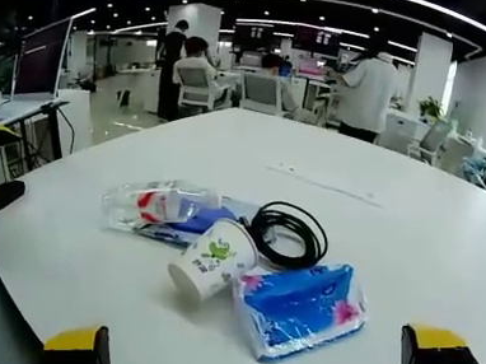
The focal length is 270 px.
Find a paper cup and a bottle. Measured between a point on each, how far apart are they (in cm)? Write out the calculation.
Paper cup: pixel (224, 253), depth ≈ 27.5 cm
Bottle: pixel (134, 205), depth ≈ 35.5 cm
Difference across the image ≈ 14.9 cm
Depth difference = 35.5 - 27.5 = 8.0 cm
Distance = √(difference across the image² + depth difference²) = √(14.9² + 8.0²) = 16.9 cm
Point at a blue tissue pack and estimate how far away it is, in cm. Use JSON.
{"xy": [294, 311], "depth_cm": 26.2}
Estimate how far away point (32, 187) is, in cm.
42.8
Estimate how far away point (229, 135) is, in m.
0.84
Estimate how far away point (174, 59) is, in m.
3.23
